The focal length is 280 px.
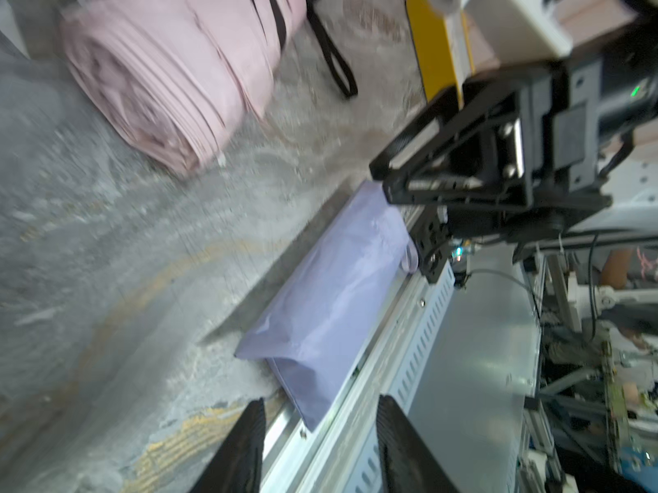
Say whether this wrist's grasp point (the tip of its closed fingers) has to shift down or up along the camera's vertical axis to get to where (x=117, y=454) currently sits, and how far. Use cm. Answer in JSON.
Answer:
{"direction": "down", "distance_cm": 3.5}

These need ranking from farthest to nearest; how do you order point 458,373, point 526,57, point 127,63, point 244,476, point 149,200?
point 458,373 > point 526,57 > point 149,200 > point 127,63 > point 244,476

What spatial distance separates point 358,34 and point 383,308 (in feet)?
0.87

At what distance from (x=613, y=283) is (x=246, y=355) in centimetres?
129.7

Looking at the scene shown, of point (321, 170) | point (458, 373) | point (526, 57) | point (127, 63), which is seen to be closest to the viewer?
point (127, 63)

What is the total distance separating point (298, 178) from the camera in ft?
0.69

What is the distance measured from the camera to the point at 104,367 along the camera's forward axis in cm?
11.9

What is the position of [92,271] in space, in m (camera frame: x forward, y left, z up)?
(0.120, 0.106, -0.010)

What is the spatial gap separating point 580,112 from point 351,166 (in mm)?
157

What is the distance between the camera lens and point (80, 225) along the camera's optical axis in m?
0.12

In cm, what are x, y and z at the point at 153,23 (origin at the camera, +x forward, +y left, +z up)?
(11.1, 7.1, 8.4)

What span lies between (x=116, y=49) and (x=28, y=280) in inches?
3.59

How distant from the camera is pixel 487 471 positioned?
0.40 metres

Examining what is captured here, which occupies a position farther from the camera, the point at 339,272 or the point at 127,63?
the point at 339,272

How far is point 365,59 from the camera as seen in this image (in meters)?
0.30

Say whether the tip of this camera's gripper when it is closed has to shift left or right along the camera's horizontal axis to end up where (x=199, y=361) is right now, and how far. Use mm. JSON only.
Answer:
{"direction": "left", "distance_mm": 68}

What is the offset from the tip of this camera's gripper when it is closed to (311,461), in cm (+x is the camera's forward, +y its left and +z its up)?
(9.7, 1.0, -9.0)

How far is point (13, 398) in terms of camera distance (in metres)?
0.10

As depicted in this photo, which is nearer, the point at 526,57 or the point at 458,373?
the point at 526,57

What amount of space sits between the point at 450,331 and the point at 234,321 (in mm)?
302

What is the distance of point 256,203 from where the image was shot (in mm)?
183

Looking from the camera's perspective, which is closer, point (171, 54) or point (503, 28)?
point (171, 54)

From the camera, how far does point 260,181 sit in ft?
0.61

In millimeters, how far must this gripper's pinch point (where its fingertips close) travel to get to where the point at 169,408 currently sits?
91

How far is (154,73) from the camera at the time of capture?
0.11m

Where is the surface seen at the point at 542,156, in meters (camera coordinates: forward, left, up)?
(0.149, -0.111, 0.044)

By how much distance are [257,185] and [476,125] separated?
133 mm
